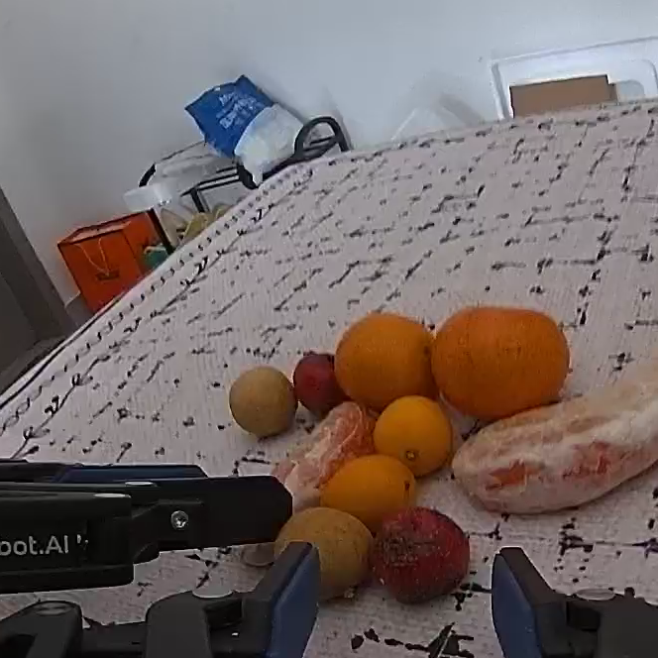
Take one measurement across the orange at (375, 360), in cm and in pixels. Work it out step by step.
Physical span: about 3.3 cm
Edges: (335, 364), (430, 357)
Span in the image = sqrt((430 - 335)^2 + (364 - 357)^2) = 95 px
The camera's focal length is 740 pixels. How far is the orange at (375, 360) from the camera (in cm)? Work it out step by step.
Distance = focal length * physical span / span in the image = 740 * 3.3 / 95 = 25.7 cm
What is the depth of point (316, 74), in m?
1.87
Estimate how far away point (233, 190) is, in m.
2.05
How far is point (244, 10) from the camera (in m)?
1.82
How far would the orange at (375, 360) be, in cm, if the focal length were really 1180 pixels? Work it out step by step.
Distance = focal length * physical span / span in the image = 1180 * 3.3 / 95 = 41.0 cm
